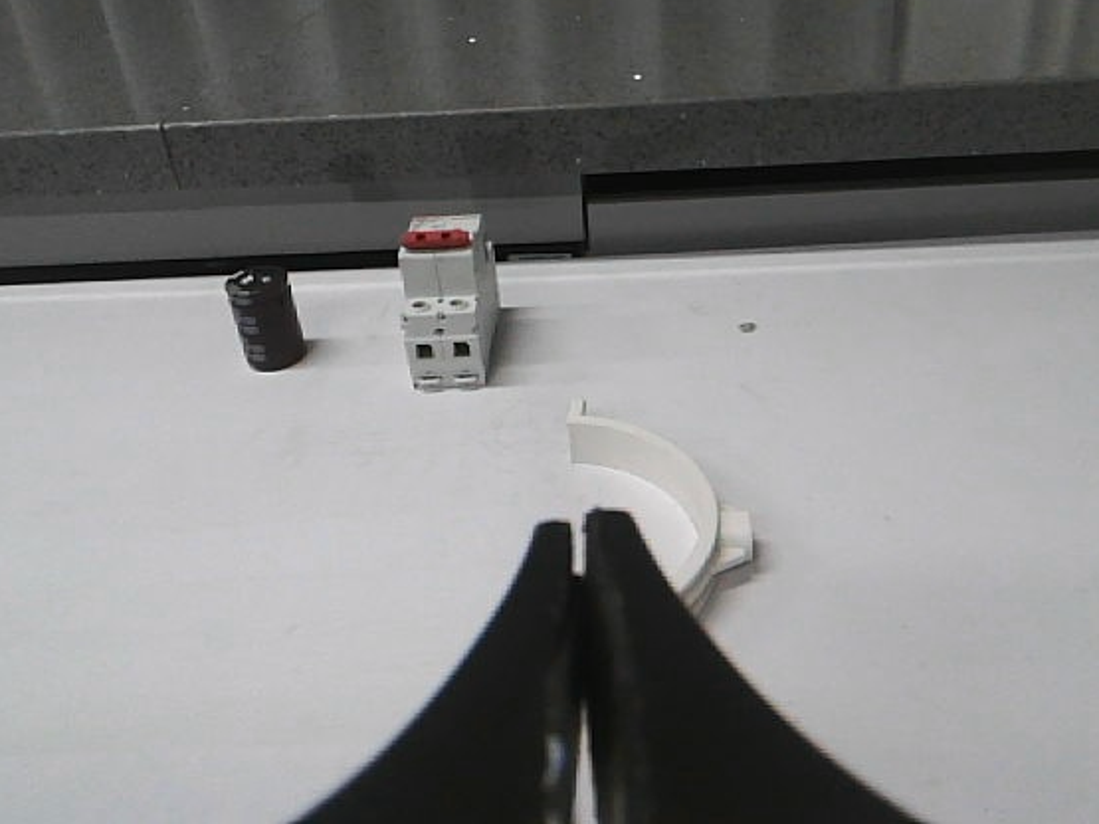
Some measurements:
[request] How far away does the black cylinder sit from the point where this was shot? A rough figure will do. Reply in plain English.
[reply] Around 47 cm.
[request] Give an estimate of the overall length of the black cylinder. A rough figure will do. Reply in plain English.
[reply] It's about 5 cm long.
